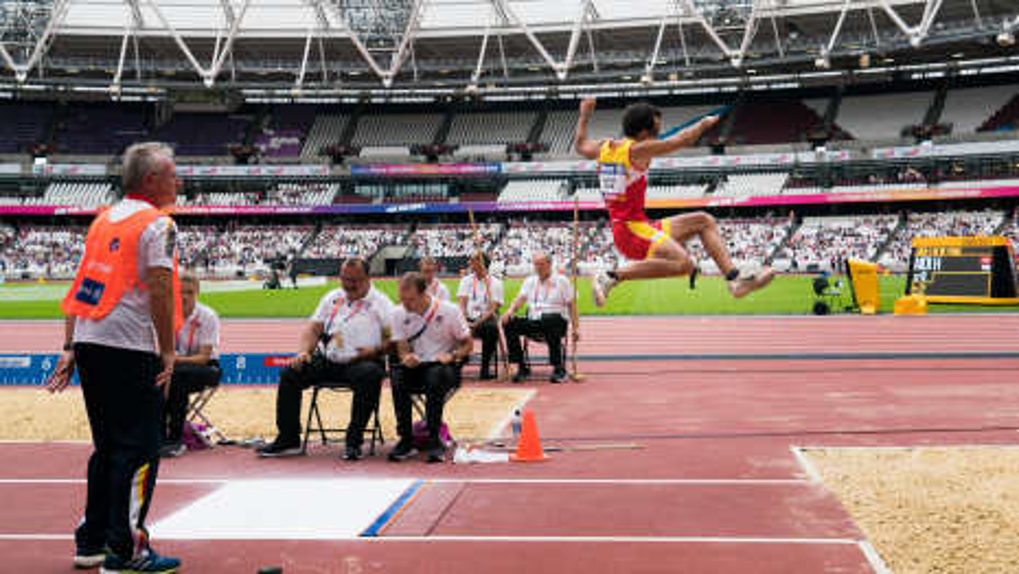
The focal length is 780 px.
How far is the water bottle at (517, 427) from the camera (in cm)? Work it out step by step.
Edge pixels: (515, 409), (517, 442)
Physical size ≈ 28.3 cm
Size in the image = sqrt((517 - 515)^2 + (442 - 409)^2) = 33 px
Depth = focal length * physical size / size in the image = 780 * 28.3 / 33 = 668.9 cm
